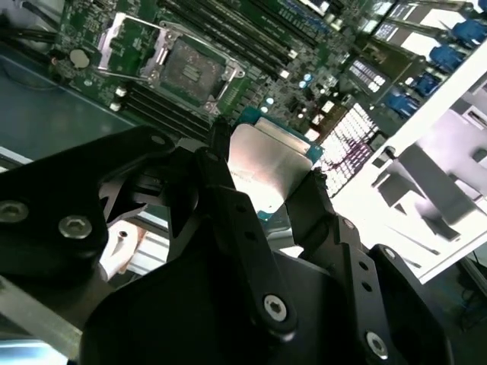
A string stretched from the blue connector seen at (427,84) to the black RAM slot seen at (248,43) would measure 17.9cm.
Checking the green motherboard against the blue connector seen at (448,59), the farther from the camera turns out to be the green motherboard.
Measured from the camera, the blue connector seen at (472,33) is 20.6cm away.
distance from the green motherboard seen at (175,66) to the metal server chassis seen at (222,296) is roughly 31.5cm
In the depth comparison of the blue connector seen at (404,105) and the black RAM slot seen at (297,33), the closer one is the blue connector.
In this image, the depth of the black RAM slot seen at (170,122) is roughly 37.1cm.
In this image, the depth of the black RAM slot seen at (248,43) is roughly 32.2cm.
